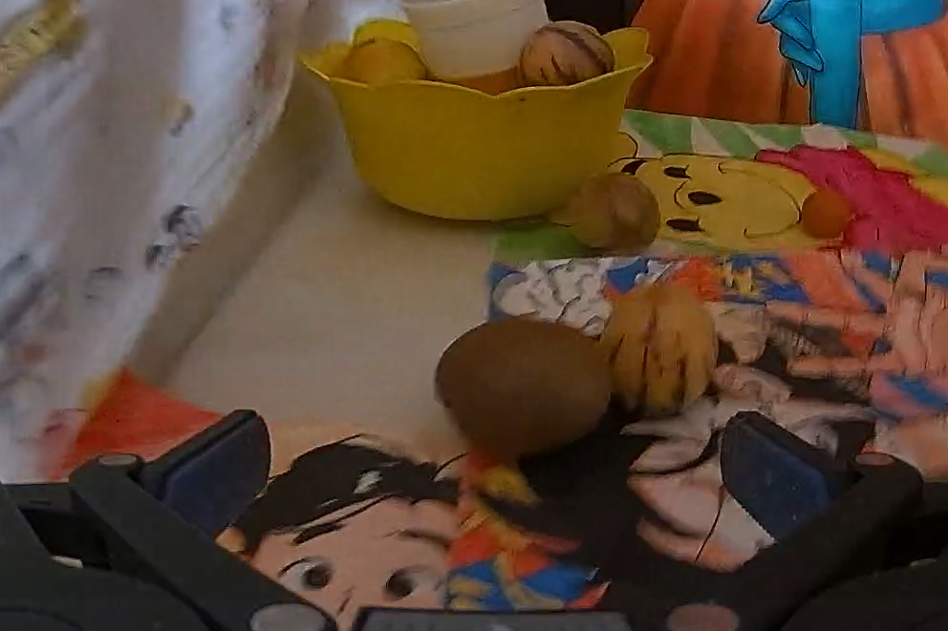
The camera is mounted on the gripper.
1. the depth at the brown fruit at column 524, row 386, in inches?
9.5 inches.
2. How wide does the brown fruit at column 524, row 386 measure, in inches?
2.4 inches.
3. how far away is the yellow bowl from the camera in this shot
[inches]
14.8 inches.
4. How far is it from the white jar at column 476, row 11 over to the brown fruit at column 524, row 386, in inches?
8.5 inches.
